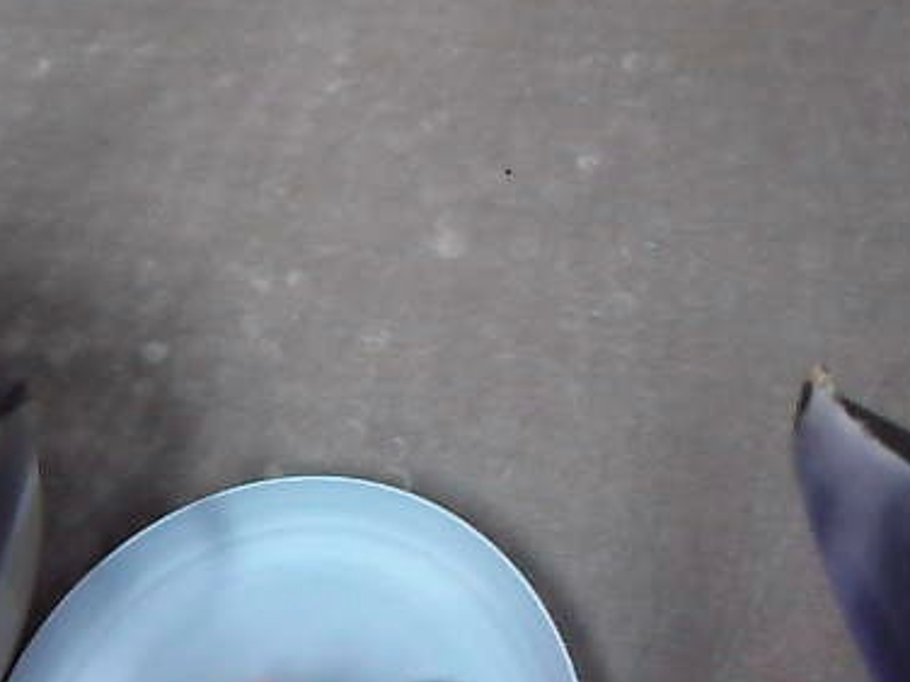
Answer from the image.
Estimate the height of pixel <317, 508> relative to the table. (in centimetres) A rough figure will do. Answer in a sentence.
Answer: Pixel <317, 508> is 2 centimetres above the table.
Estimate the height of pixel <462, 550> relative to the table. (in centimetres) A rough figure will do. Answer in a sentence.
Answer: Pixel <462, 550> is 2 centimetres above the table.
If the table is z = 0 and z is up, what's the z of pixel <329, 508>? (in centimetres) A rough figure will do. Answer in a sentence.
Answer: Pixel <329, 508> is 2 centimetres above the table.
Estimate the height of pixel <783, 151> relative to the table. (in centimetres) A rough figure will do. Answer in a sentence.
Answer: Measured up from the table, pixel <783, 151> is at 0 centimetres.
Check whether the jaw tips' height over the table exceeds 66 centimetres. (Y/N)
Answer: N
